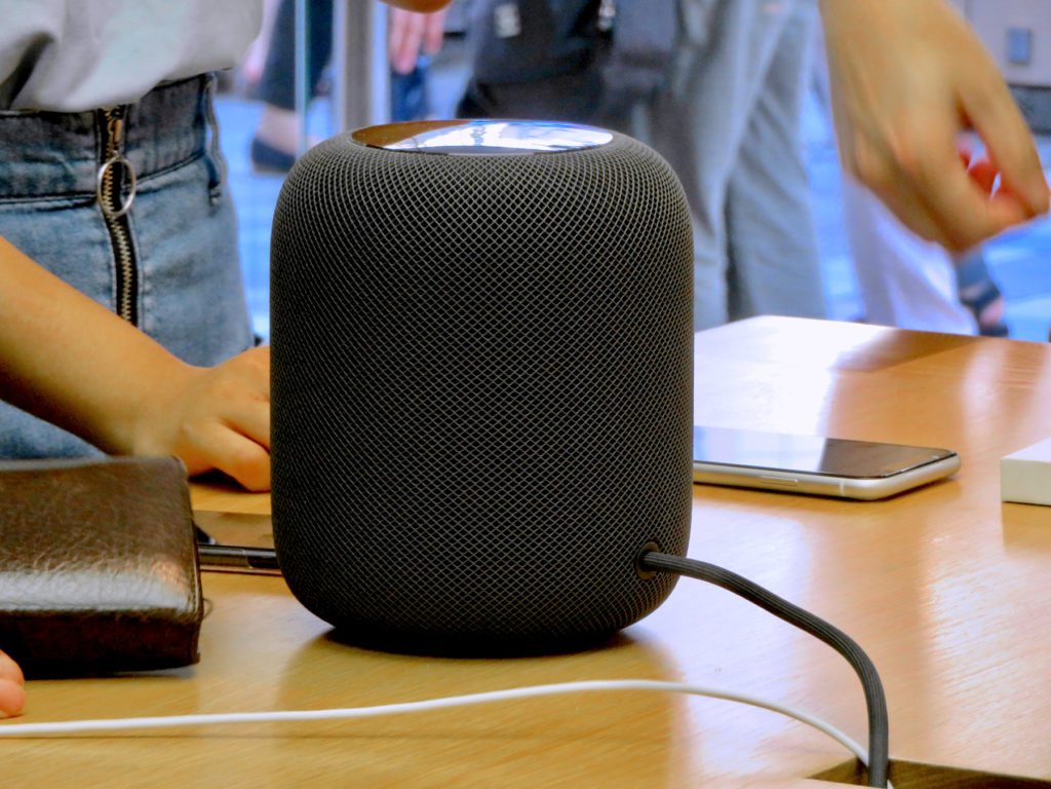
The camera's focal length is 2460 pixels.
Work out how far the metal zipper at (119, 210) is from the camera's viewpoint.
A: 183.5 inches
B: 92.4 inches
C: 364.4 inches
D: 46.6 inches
D
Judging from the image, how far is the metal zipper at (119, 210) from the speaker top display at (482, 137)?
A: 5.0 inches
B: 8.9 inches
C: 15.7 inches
C
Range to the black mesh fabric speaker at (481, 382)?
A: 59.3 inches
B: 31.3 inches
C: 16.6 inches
B
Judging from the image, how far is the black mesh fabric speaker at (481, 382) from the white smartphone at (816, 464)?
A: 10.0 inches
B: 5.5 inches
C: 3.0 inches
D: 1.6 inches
A
